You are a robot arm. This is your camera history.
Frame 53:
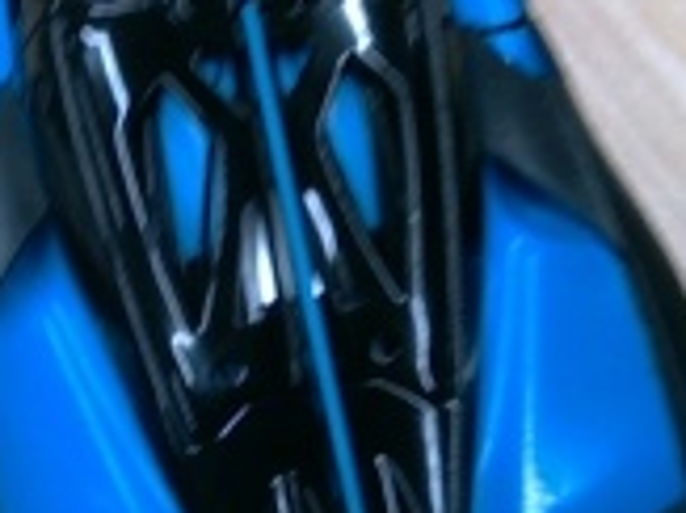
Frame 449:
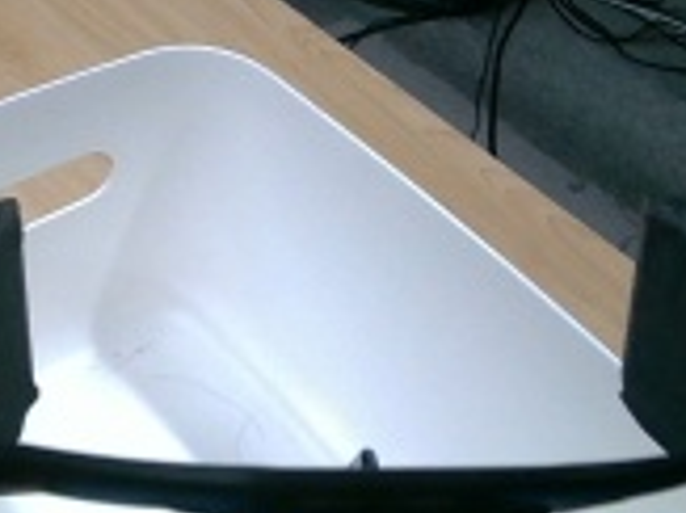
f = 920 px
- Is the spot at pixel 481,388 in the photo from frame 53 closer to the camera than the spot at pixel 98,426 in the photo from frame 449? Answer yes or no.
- yes
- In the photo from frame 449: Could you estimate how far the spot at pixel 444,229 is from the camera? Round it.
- 0.30 meters
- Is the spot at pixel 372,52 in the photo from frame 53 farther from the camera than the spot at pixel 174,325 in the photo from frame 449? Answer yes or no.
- no
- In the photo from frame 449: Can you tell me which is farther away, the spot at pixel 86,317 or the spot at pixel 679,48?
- the spot at pixel 679,48
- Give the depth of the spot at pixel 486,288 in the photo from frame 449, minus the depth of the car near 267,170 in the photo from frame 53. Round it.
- 0.22 meters
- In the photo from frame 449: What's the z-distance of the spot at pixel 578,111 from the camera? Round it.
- 1.73 meters
